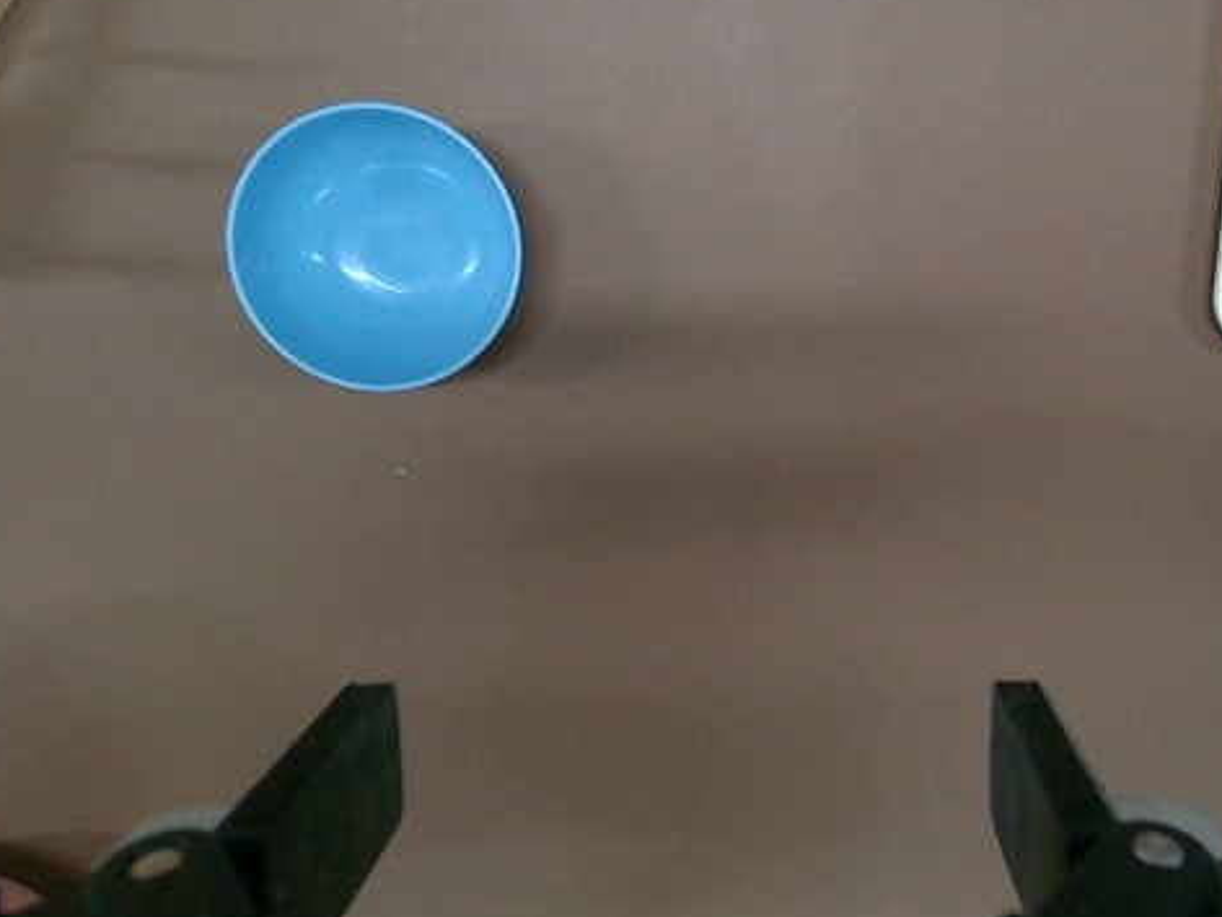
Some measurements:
Would the blue bowl located at [371, 234] be too wide for fingers opened to 200 millimetres?
No
Which way, right or left, should the blue bowl located at [371, 234] be shifted to be centred horizontally in the image?
Right
